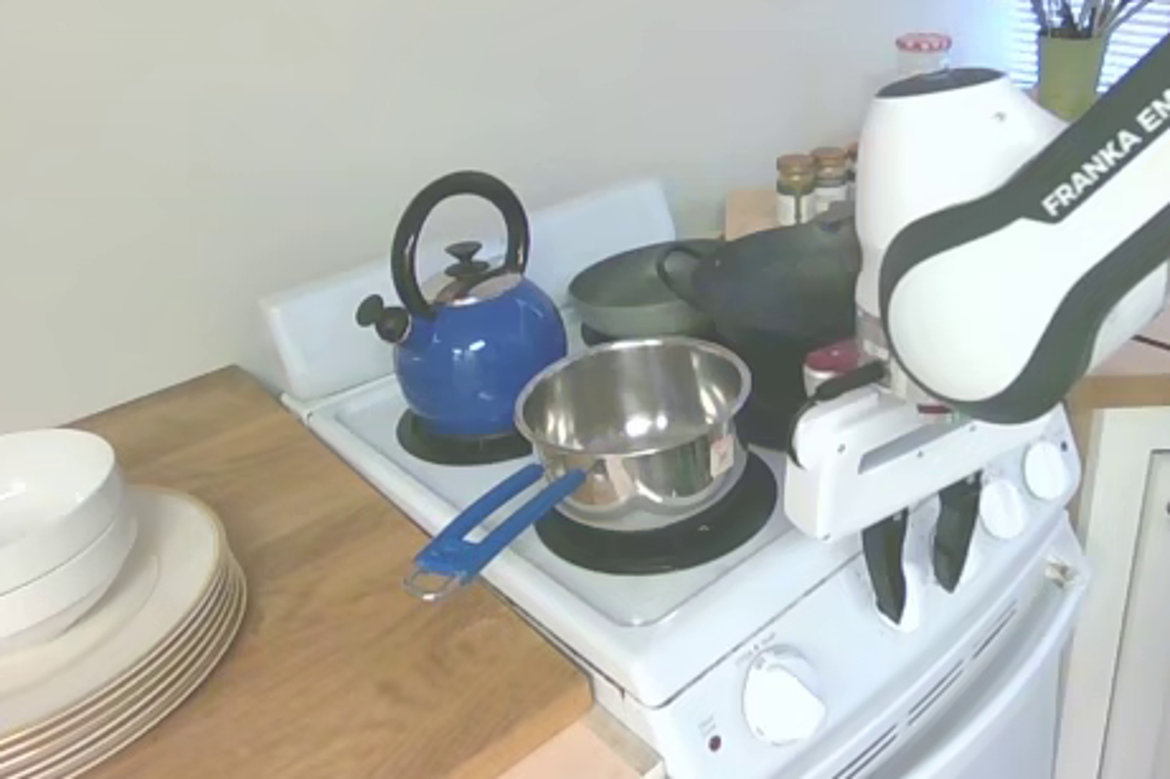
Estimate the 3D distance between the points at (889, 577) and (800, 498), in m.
0.11
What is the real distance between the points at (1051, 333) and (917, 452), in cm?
20.8
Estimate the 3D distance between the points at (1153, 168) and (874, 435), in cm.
24.8
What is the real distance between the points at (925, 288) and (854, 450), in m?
0.16
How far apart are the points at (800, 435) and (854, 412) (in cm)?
3.3
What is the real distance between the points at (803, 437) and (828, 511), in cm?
4.6
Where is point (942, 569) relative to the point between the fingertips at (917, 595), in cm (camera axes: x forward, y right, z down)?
0.4, 1.8, -1.6
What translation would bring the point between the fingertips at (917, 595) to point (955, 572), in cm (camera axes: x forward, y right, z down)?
-0.4, 2.4, -1.6
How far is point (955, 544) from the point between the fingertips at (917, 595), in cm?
4.5
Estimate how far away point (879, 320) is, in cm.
55.8
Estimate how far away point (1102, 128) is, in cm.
36.8
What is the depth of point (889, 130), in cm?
52.0
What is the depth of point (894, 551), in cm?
61.5
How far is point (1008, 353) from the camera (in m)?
0.41
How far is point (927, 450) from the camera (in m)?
0.59
